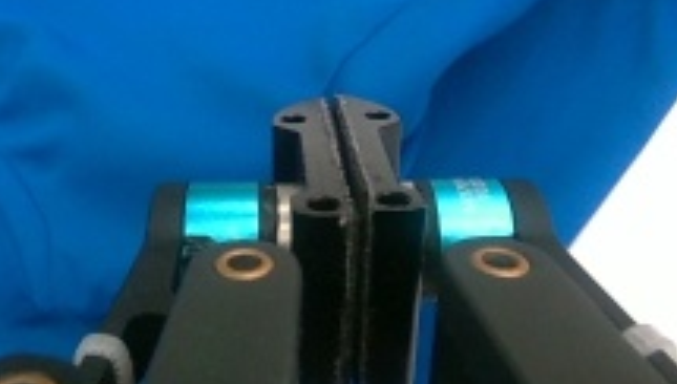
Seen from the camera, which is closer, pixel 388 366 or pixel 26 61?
pixel 388 366

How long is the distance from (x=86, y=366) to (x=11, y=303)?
4.95 inches

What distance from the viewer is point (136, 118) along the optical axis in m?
0.178

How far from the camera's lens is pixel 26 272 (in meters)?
0.167

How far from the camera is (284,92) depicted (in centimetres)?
17.7

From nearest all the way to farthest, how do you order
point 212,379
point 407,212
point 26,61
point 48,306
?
1. point 212,379
2. point 407,212
3. point 48,306
4. point 26,61

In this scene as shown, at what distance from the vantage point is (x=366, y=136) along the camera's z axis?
0.096 metres

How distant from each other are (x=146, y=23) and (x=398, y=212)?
0.140m

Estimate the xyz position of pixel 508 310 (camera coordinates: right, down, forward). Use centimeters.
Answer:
(1.6, 1.1, 6.7)

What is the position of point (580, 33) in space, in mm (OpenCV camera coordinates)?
(69, -46, 203)

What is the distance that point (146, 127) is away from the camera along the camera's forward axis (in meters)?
0.176

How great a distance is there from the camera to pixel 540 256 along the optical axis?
0.075 meters

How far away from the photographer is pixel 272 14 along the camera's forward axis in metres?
0.192

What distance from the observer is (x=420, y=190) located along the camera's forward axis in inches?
3.56

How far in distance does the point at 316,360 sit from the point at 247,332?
0.029m

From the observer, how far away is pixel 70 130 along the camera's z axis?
17.9 centimetres

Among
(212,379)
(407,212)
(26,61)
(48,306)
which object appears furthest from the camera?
(26,61)

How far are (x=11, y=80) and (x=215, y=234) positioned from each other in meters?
0.135

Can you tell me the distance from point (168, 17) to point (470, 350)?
15.6cm

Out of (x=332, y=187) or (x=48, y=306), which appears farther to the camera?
(x=48, y=306)

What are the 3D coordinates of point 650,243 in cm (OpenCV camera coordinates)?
(8.8, 1.5, 20.8)

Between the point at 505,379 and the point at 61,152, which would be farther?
the point at 61,152

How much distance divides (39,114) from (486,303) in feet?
0.507
